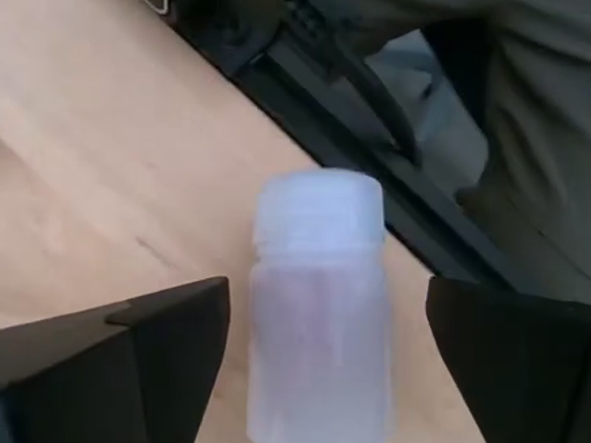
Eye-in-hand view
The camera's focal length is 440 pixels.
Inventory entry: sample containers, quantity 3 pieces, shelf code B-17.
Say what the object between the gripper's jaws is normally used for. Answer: It is normally used for holding liquids or other small contents.
Estimate depth: the white cap seen at (321, 212). Give it in cm. Answer: About 9.2 centimetres
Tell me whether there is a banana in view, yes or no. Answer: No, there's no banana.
Where along the depth axis is pixel (537, 368), counting from the camera (cm)? Answer: About 6.8 centimetres
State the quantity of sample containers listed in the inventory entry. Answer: The entry lists a quantity of 3 pieces.
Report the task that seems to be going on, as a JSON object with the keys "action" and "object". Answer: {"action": "grasping or releasing", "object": "whitish plastic bottle"}
